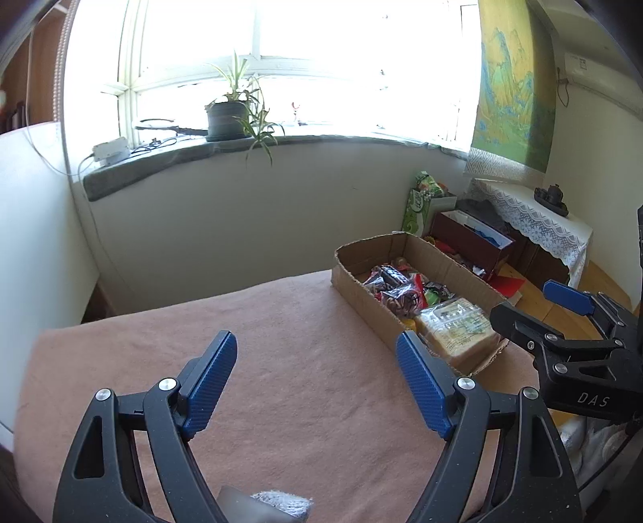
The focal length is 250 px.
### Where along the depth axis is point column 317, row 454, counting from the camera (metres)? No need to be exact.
0.19 metres

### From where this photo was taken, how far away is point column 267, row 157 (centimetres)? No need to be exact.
65 centimetres

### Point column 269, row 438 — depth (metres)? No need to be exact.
0.20 metres

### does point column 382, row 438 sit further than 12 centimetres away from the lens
Yes

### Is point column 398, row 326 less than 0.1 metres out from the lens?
No

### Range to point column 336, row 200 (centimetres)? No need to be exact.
82 centimetres

